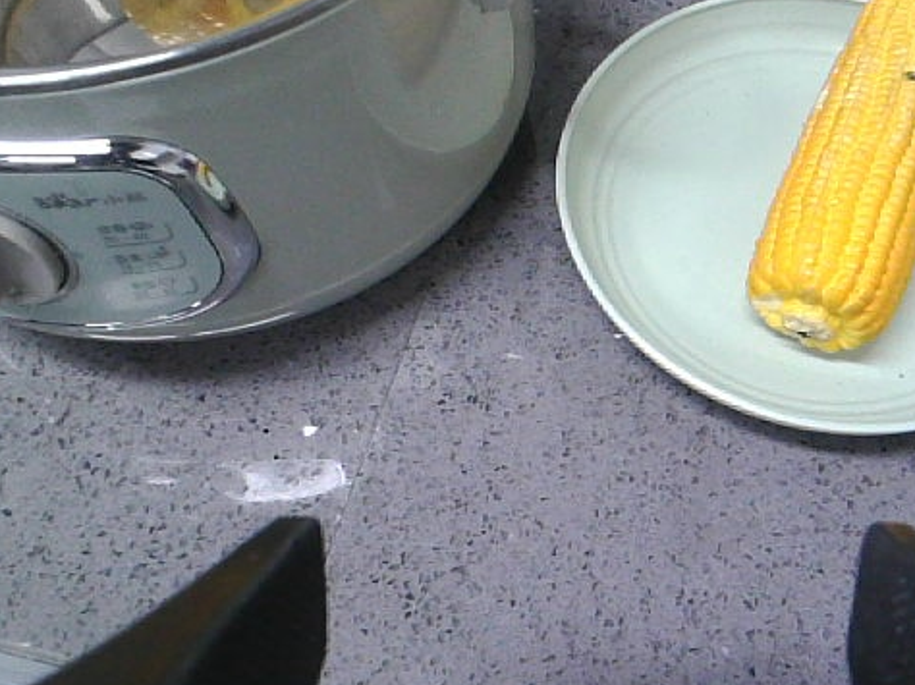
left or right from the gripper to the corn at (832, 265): right
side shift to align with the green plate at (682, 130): 3.5 centimetres to the right
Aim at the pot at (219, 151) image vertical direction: up
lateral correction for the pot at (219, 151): left
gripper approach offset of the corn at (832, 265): 19.2 centimetres
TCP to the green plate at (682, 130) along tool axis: 28.2 centimetres
